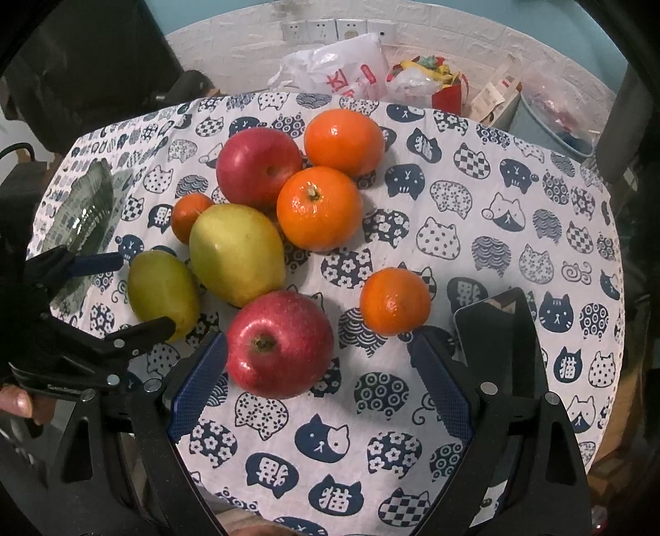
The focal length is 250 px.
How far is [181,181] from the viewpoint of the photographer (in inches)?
9.68

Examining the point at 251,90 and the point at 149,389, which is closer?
the point at 149,389

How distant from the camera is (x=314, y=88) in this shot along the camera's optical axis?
0.544m

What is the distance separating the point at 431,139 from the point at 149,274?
10.84 inches

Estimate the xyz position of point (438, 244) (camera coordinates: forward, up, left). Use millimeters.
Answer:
(195, 19, -99)

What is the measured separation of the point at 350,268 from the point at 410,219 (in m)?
0.066

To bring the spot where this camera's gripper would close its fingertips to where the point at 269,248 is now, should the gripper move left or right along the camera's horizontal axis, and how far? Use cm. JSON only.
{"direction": "left", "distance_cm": 3.4}

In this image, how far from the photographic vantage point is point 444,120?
0.207 m

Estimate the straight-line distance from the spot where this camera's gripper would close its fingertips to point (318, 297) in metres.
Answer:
0.072

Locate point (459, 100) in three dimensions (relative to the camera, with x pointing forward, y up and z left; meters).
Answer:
(0.429, 0.387, -0.325)

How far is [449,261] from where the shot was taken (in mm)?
191

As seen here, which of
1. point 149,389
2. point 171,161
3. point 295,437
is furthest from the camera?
point 171,161

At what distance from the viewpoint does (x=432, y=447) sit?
14.2cm

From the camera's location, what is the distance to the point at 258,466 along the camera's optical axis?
14.1 cm

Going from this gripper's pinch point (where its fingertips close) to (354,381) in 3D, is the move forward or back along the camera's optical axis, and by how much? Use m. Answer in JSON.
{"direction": "forward", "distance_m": 0.043}

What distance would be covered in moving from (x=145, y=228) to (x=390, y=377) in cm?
27.8

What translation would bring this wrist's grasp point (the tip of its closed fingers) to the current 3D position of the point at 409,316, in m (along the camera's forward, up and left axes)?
(0.018, 0.006, -0.054)

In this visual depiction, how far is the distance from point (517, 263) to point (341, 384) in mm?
184

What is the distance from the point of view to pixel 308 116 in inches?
9.48

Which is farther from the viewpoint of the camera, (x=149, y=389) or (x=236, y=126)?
(x=236, y=126)

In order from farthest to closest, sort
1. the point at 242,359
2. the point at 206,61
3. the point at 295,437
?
1. the point at 206,61
2. the point at 295,437
3. the point at 242,359

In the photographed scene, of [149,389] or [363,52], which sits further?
[363,52]

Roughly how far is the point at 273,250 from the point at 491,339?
17.7cm

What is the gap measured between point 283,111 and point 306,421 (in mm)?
304

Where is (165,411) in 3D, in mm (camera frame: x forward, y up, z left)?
(64, -48, 51)

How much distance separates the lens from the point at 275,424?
0.161m

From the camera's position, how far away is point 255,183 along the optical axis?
18.3 cm
